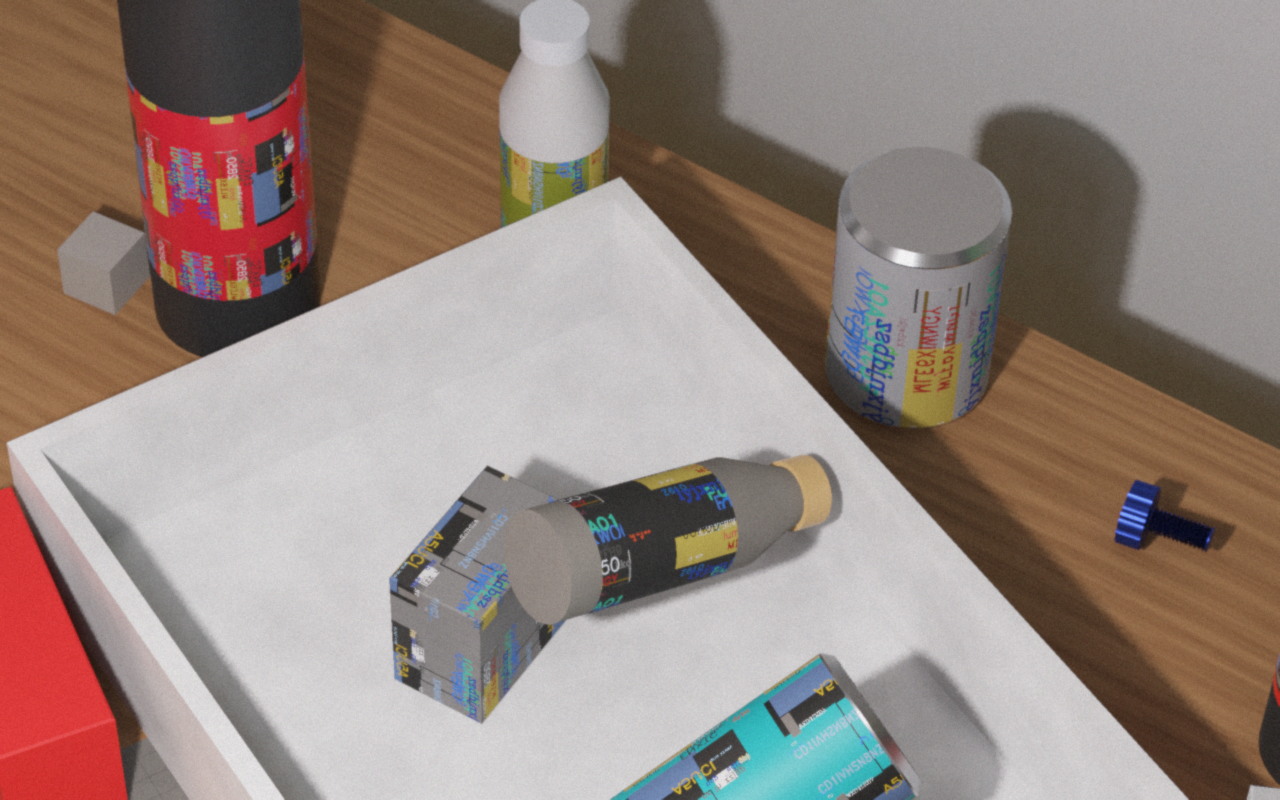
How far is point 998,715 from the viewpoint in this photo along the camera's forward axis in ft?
4.518

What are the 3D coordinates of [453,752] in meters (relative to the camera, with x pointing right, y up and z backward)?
(-0.076, -0.144, -1.385)

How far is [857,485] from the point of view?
1405mm

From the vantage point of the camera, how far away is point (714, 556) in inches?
53.73

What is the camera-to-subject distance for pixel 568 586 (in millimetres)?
1324

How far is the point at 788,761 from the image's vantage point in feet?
4.174

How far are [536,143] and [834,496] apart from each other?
8.16 inches

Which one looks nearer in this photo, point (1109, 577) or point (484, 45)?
point (1109, 577)

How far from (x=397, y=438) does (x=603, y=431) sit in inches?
3.59

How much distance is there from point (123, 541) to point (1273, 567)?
49.5 cm

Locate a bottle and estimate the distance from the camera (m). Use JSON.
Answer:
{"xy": [552, 114], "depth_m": 1.478}

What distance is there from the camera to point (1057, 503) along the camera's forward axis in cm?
148.7

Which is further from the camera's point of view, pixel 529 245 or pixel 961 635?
pixel 529 245

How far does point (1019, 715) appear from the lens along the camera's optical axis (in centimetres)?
136.1

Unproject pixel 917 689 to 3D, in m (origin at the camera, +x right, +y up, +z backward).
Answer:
(0.115, -0.120, -1.412)

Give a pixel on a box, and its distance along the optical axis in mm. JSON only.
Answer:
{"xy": [466, 603], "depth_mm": 1351}

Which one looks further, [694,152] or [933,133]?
[694,152]

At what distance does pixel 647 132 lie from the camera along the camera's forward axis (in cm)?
185.4

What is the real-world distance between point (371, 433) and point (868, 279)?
23.2 centimetres
